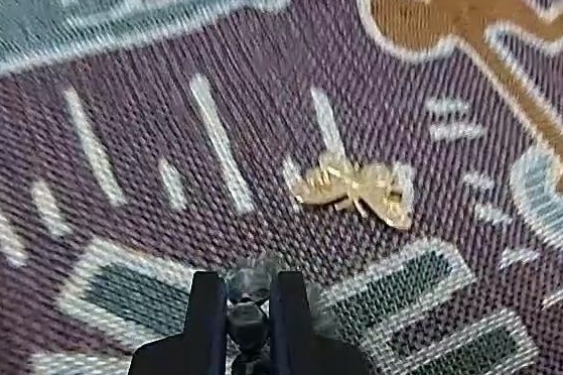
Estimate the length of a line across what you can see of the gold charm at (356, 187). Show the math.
Actual size ≈ 3.7 cm
Edge pixels: (304, 174), (405, 200)
Size in pixels = √((405 − 304)² + (200 − 174)²) = 104 px
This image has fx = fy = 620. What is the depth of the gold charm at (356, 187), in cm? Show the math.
Distance from the camera = focal length × actual size ÷ size in pixels = 620 × 3.7 ÷ 104 = 22.1 cm
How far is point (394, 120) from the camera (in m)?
0.24
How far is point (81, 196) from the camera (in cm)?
20.2
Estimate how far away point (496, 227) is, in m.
0.21
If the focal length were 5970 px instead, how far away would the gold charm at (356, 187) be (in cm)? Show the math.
Distance from the camera = focal length × actual size ÷ size in pixels = 5970 × 3.7 ÷ 104 = 212.4 cm
